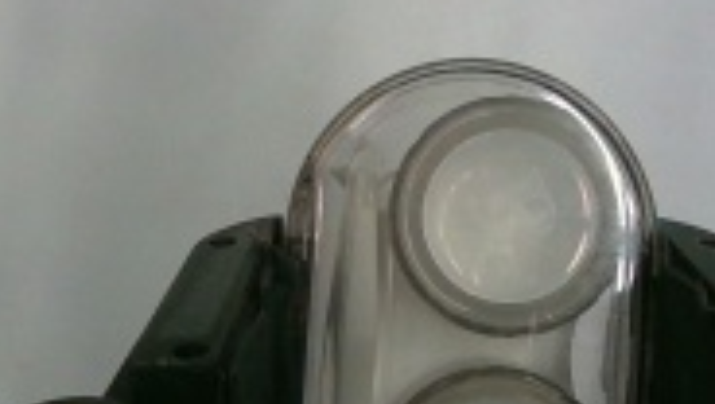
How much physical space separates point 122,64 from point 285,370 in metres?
0.166

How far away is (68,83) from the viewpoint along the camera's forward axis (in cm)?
23.2

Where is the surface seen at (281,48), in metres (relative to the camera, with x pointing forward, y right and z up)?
(0.231, -0.020, 0.041)

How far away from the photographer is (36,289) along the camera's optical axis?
0.728 ft

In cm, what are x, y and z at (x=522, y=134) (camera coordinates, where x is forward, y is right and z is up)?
(8.7, 1.7, 0.7)

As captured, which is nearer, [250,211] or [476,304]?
[476,304]

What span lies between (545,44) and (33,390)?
0.162 metres

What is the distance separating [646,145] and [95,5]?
15.3 centimetres

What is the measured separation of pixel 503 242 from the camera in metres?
0.084

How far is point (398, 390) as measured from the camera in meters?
0.082

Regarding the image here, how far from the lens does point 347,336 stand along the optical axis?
8.4cm

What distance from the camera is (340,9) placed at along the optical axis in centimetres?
23.2

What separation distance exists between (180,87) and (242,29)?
0.075ft

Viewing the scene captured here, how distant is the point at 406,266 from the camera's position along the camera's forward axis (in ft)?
0.275

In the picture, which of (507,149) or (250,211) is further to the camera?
(250,211)

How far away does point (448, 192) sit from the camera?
0.086 meters

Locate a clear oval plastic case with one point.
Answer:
(472, 347)

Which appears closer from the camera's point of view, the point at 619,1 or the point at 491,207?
the point at 491,207
